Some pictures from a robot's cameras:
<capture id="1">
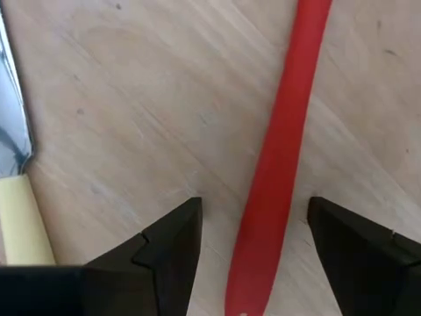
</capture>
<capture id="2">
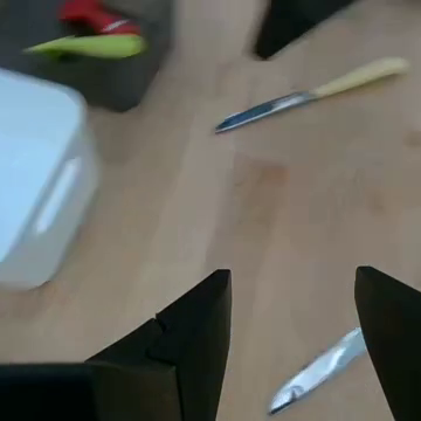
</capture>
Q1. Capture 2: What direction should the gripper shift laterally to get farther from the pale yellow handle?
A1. Left

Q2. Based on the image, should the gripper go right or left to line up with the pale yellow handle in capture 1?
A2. Left

